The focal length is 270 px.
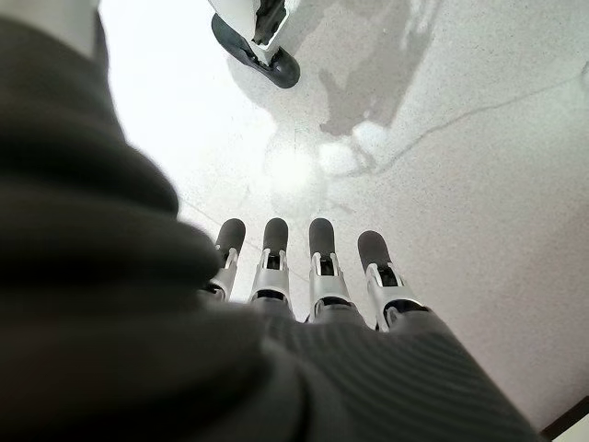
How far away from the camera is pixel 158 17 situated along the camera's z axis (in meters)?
0.498

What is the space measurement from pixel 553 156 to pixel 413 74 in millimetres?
295

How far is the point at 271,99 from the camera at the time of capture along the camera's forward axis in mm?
522

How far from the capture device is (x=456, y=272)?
57.6 centimetres

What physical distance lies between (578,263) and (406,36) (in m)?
0.564

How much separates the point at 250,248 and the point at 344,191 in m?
0.239

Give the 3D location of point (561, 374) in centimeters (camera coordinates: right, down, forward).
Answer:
(68.5, 35.5, 61.8)

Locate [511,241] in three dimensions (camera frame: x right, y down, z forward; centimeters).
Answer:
(47.8, 3.6, 54.1)

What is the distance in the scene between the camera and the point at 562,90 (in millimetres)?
452

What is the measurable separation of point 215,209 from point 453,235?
495 mm

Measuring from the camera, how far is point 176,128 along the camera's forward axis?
55.8 cm

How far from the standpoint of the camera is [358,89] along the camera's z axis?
49.9cm

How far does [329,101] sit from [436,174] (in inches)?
9.68

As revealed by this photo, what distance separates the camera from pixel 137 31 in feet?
1.670

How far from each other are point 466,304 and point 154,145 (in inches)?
29.61

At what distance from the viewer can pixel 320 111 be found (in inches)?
20.40

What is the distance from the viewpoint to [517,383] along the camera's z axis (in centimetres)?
64.2

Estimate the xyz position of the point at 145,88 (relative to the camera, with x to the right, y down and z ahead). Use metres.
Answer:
(-0.247, -0.266, 0.540)
